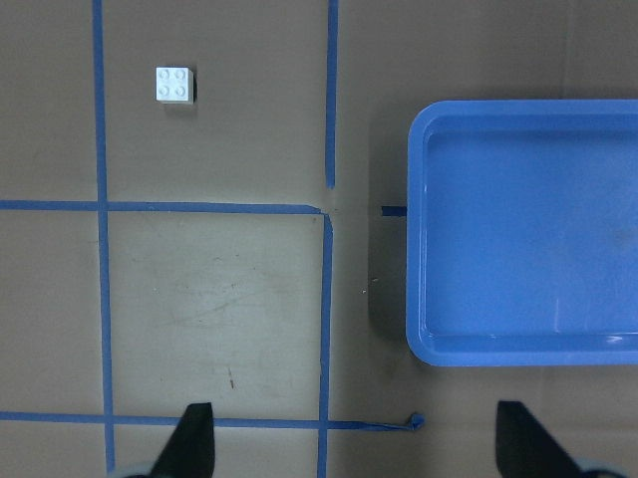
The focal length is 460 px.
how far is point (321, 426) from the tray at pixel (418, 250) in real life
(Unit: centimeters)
22.8
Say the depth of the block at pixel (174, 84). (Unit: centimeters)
46.5
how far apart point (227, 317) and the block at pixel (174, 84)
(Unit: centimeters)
24.9
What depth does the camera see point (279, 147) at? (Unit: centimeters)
48.6
